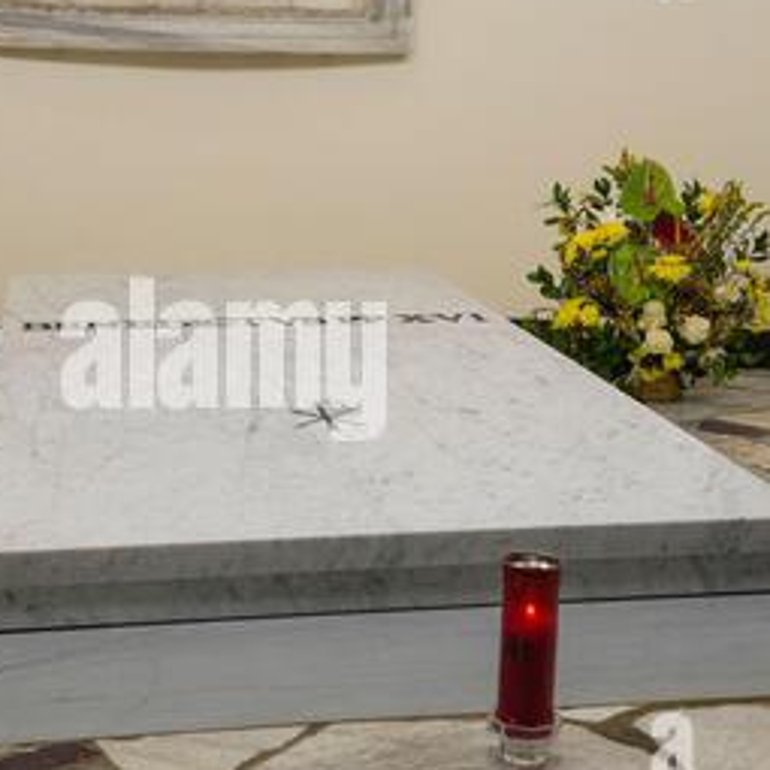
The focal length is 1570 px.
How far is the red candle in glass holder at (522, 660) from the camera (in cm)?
222.1
